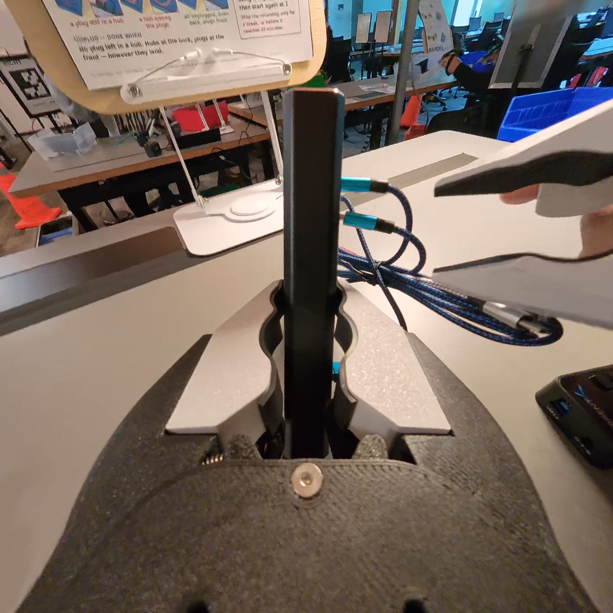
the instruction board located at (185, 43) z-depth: 0.30 metres
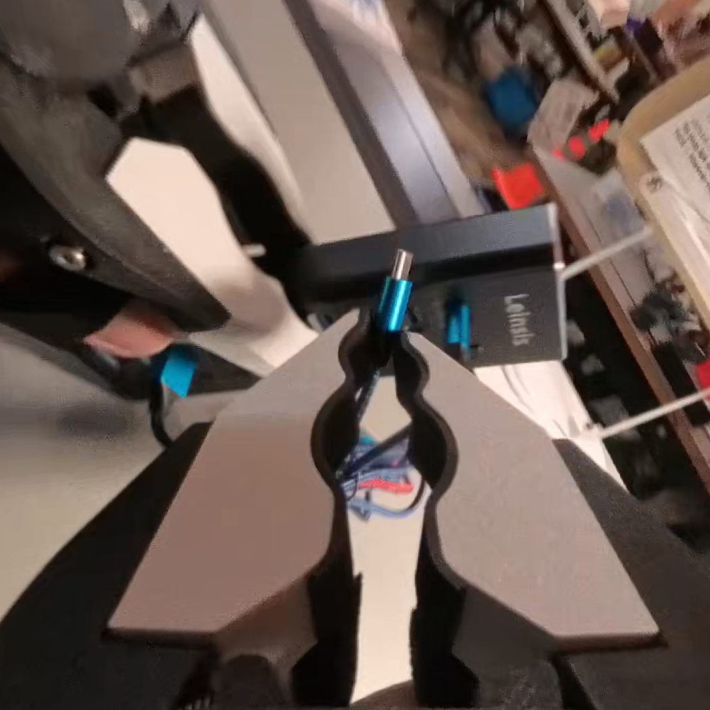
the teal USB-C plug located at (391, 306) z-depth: 0.14 metres
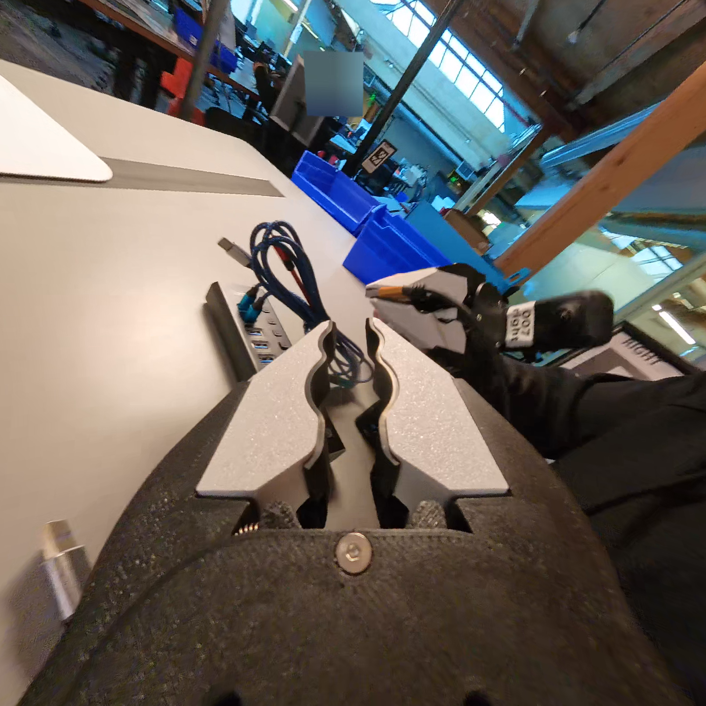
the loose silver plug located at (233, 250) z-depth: 0.17 metres
